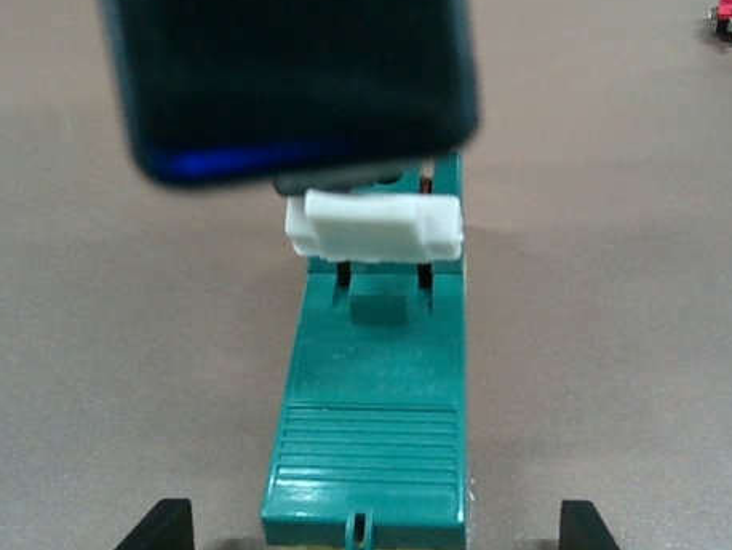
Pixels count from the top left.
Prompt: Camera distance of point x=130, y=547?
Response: It's roughly 5.0 inches from the lens.

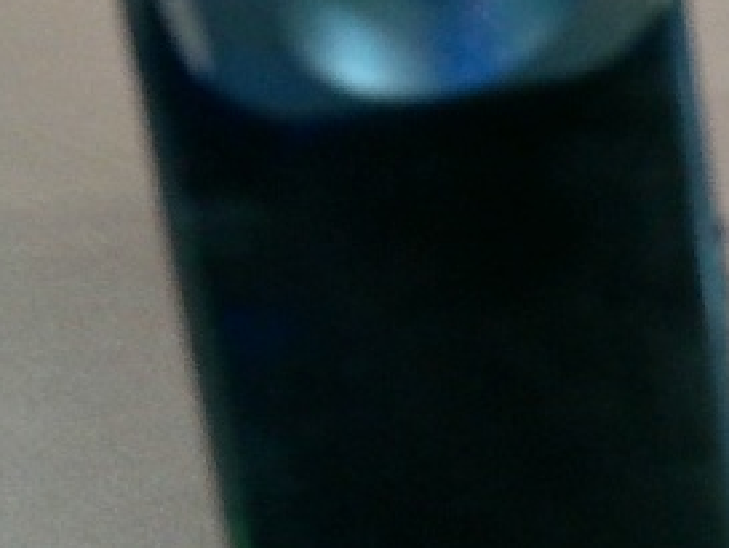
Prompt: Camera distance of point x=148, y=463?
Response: It's roughly 7.2 inches from the lens.

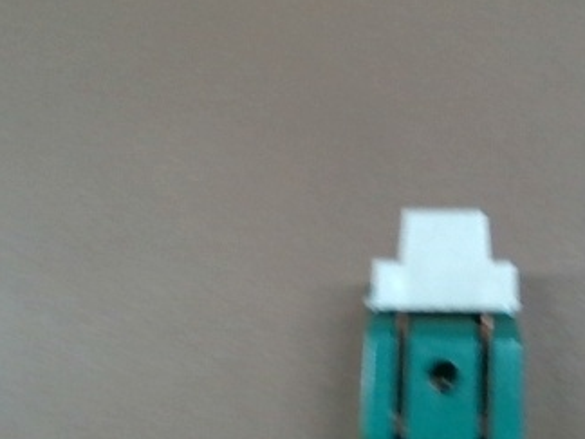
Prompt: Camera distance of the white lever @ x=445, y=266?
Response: It's roughly 7.2 inches from the lens.

